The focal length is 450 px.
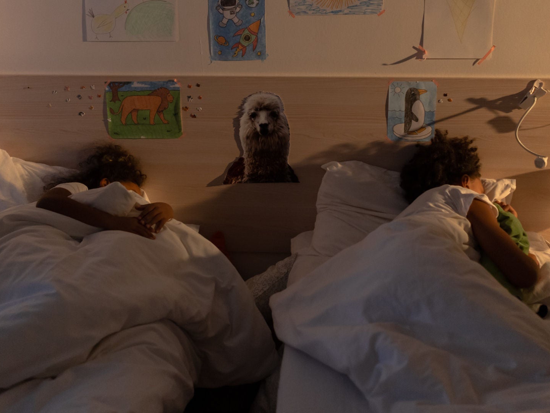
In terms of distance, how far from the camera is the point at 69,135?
175 centimetres

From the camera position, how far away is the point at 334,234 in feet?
5.28

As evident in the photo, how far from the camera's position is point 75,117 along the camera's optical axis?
1.72 meters

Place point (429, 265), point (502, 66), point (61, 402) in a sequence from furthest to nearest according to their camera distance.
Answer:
point (502, 66) > point (429, 265) > point (61, 402)

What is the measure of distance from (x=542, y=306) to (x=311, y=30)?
45.2 inches

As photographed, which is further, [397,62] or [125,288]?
[397,62]

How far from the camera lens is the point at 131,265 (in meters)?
1.24

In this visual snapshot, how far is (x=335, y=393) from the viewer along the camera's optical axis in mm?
967

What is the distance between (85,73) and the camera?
5.51 feet

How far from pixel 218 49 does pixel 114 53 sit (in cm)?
39

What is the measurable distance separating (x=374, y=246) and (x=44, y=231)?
96cm

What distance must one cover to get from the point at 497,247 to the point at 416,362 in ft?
1.95

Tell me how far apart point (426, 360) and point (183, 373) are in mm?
591

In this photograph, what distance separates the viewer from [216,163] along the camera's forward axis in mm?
1772

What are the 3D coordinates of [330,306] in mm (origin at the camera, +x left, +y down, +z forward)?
(-141, 252, 1127)

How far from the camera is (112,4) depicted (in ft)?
5.26

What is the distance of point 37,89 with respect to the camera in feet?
5.55

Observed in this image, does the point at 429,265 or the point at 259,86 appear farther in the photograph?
the point at 259,86

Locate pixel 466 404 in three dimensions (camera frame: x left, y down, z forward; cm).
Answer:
(-35, 37, 83)

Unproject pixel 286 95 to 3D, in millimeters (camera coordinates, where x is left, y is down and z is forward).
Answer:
(-43, -413, 1664)

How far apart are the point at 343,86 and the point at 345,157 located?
0.88 ft

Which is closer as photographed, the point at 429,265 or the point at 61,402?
the point at 61,402

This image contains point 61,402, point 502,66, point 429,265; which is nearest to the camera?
point 61,402
